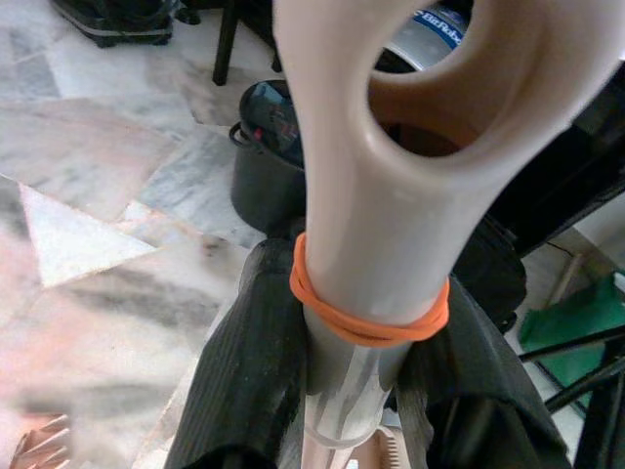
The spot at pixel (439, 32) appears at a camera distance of 0.79 meters.
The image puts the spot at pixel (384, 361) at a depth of 0.07 meters.
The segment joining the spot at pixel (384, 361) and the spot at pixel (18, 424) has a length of 0.80 meters.
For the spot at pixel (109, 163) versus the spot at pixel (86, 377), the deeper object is the spot at pixel (109, 163).
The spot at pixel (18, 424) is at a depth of 0.63 meters.
